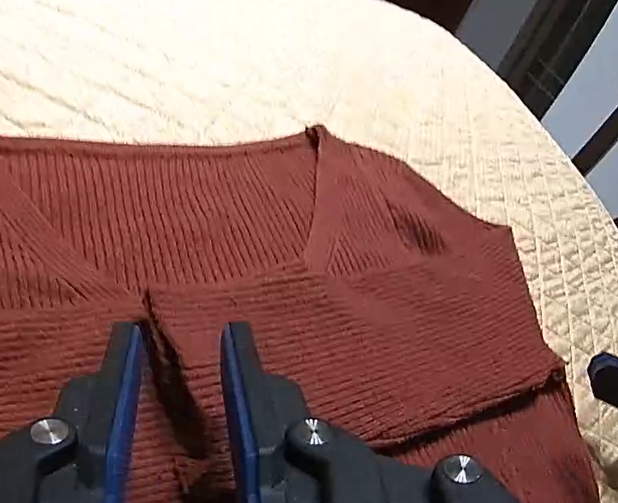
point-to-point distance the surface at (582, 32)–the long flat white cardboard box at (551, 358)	no long flat white cardboard box in view
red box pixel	not found
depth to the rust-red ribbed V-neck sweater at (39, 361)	13.7cm
